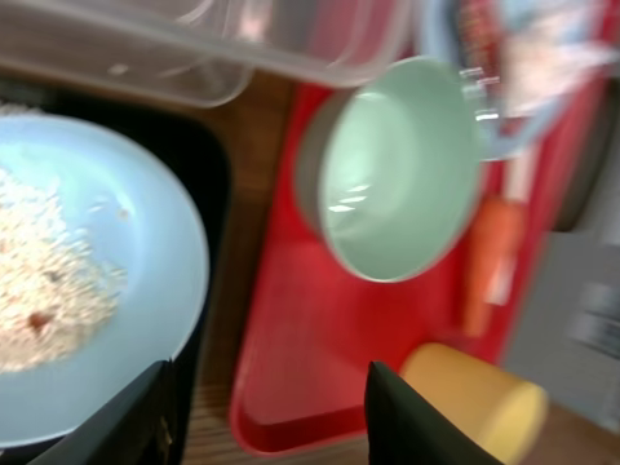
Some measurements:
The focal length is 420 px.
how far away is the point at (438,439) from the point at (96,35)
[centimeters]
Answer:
18.0 centimeters
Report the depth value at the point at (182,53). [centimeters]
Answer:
18.2 centimeters
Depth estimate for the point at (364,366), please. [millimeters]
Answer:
329 millimeters
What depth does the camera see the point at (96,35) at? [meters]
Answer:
0.160 meters
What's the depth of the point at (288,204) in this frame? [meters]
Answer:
0.242 meters
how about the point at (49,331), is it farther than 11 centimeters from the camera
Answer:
yes
